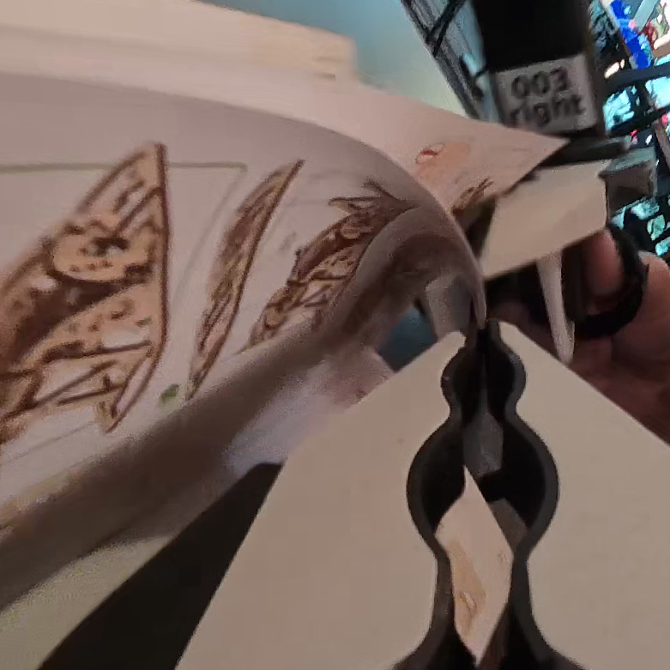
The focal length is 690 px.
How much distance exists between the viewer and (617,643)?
2.50 inches

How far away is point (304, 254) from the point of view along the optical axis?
0.410 feet

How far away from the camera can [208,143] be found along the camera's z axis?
0.090 m

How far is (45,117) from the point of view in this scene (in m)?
0.073

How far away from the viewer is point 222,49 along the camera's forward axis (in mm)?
87

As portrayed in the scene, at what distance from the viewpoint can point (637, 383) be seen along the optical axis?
298mm

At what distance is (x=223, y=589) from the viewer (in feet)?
0.262

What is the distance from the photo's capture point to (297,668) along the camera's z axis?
6.9 cm

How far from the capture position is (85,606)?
0.424 ft

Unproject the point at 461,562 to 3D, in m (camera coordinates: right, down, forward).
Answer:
(0.046, 0.081, 0.233)
